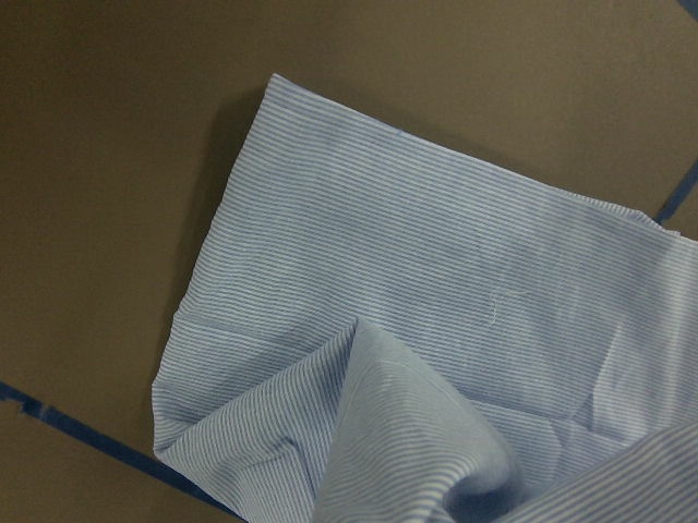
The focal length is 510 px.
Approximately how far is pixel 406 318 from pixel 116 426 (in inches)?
6.90

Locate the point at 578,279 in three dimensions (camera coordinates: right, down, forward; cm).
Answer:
(13.3, 0.9, 29.5)

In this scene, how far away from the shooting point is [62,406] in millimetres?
282

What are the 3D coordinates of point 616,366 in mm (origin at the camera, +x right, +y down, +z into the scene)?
(162, 62, 308)

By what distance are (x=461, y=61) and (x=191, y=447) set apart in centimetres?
25.2

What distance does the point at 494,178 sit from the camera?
0.912ft

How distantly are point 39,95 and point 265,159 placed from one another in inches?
4.65

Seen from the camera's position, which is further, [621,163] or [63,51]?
[621,163]

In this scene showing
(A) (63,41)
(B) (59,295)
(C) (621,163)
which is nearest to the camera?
(A) (63,41)

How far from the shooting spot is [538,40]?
279 millimetres

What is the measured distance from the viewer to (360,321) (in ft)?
0.87

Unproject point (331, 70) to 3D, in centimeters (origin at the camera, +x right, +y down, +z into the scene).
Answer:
(-1.0, -10.3, 26.8)

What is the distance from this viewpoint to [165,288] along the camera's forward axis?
27.5 centimetres

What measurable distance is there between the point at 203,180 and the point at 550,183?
7.75 inches

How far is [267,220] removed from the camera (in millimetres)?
252

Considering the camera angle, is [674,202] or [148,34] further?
[674,202]

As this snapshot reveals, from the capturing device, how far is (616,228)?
29.2 centimetres

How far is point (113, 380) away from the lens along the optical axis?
0.28 m

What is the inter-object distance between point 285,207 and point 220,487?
0.15 metres

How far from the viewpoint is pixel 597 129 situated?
0.966 feet

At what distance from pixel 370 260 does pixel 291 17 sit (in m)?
0.13

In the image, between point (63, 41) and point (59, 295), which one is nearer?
point (63, 41)

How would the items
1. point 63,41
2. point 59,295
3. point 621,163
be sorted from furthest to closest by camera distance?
1. point 621,163
2. point 59,295
3. point 63,41
